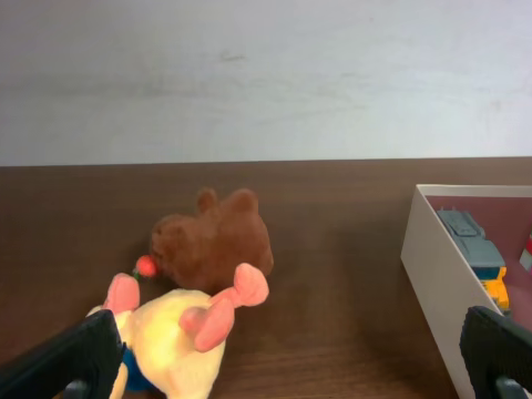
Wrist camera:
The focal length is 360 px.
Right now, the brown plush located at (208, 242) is 24.1 centimetres from the gripper tips.
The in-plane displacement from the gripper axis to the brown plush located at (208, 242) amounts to 7.7 centimetres left and 10.4 centimetres down.
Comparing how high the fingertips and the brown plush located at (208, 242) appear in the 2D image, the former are lower.
